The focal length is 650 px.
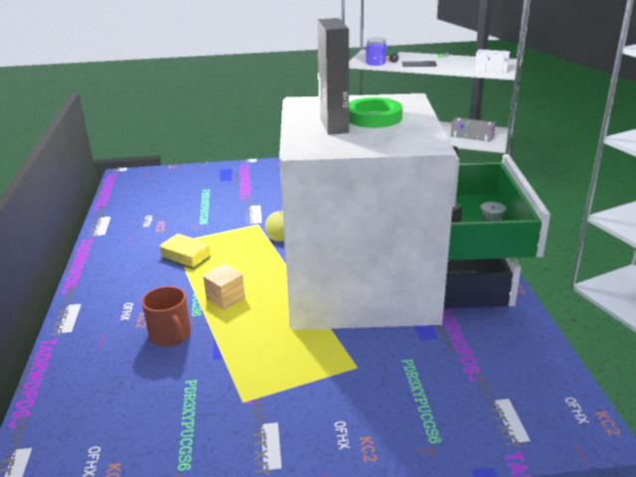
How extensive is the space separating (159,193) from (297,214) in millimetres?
785

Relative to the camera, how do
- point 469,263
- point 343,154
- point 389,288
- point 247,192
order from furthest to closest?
1. point 247,192
2. point 469,263
3. point 389,288
4. point 343,154

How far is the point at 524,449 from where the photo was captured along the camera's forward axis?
100.4 centimetres

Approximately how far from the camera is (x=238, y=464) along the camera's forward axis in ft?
3.257

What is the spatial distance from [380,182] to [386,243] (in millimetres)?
124

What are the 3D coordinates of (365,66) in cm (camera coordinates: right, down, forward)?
(20.6, -75.1, 284.8)

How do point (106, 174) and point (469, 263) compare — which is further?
point (106, 174)

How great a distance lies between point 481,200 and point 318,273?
449 millimetres

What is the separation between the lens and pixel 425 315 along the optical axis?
1.262m

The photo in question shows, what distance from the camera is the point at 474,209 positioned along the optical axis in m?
1.400

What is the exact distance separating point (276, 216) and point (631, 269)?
5.475 ft

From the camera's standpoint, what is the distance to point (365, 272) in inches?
47.62

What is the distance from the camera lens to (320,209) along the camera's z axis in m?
1.141

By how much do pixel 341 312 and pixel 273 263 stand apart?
28.2 cm

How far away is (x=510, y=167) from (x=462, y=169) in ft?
0.338

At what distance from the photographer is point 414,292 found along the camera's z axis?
1.235 m

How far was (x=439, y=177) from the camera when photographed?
3.658 ft

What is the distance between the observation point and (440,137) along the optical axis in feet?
3.819

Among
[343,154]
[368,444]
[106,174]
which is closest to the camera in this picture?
[368,444]

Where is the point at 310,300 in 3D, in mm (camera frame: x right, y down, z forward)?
(-14, 118, 1238)

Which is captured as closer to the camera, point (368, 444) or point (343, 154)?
point (368, 444)

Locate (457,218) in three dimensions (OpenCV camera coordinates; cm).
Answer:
(28.6, -4.2, 133.8)
